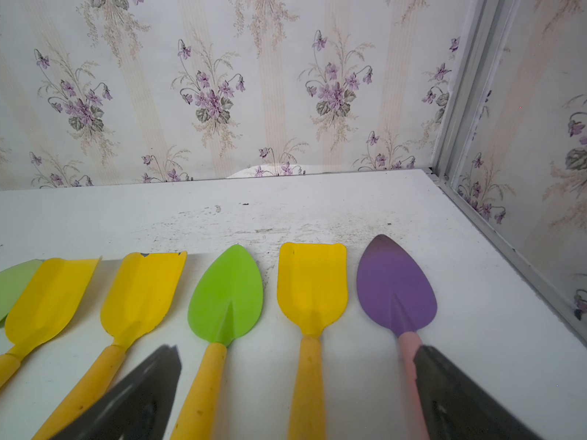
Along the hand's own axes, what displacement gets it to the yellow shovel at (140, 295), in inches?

left 6.1, then down 3.6, then forward 5.1

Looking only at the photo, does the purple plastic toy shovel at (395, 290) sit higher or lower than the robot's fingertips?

higher

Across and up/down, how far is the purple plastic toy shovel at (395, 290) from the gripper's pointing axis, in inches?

right 4.3, then down 3.5

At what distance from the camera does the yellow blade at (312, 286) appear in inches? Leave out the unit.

10.1

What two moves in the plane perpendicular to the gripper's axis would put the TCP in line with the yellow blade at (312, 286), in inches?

right 0.9, then down 3.3

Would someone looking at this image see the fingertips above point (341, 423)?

yes

